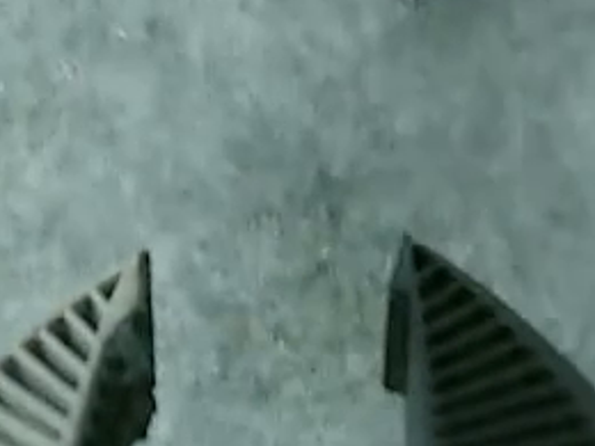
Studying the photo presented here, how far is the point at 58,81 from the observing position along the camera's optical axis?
0.221m

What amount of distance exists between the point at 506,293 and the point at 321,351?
0.129ft

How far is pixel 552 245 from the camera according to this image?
21.6 centimetres

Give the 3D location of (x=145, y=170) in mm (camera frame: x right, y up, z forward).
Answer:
(-32, 11, 217)

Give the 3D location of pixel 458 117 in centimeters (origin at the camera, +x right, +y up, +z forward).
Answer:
(3.5, 2.3, 22.1)

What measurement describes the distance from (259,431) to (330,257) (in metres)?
0.037

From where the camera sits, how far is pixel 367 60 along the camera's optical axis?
223mm

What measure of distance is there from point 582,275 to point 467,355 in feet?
0.388

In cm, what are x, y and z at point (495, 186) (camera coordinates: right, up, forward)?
(4.1, 0.8, 21.9)

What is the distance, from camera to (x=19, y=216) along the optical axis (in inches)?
8.45

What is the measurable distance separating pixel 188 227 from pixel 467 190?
0.059 metres

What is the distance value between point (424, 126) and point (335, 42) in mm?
27

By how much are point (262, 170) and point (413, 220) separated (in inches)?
1.31

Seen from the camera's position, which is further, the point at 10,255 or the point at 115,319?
the point at 10,255

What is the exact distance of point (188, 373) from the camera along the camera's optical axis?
209 mm

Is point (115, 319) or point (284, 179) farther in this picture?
point (284, 179)

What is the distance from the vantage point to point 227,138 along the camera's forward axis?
21.9 cm

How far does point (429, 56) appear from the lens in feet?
0.735

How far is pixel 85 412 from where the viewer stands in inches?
3.82

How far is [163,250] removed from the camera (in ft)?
0.703
